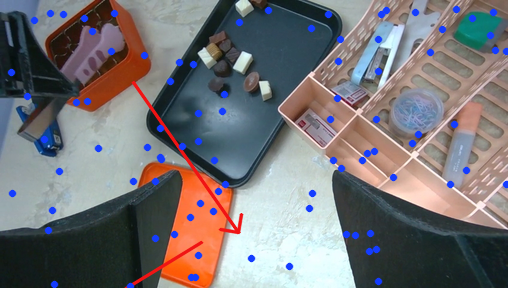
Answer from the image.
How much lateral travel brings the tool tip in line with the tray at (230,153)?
47mm left.
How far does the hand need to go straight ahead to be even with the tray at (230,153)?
195mm.
